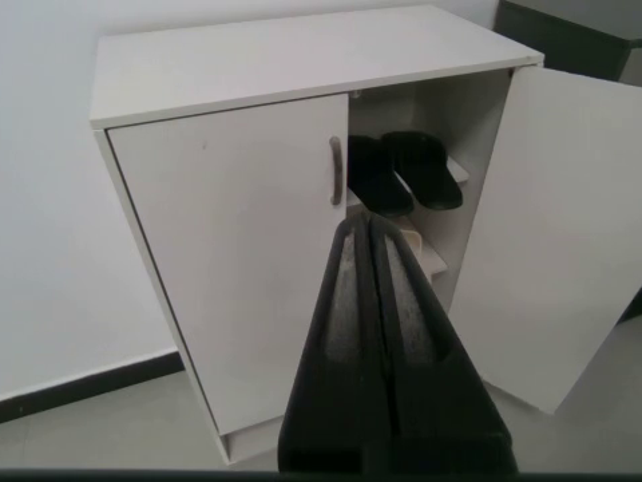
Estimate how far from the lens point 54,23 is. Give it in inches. It's 26.7 inches away.
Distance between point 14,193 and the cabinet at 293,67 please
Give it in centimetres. Just about 59.6 centimetres.
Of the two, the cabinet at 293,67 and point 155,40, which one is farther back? Point 155,40, by depth.
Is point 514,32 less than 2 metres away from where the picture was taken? Yes.
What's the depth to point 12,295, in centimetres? 94.2 centimetres.
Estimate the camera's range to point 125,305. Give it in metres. The depth is 1.057 metres.
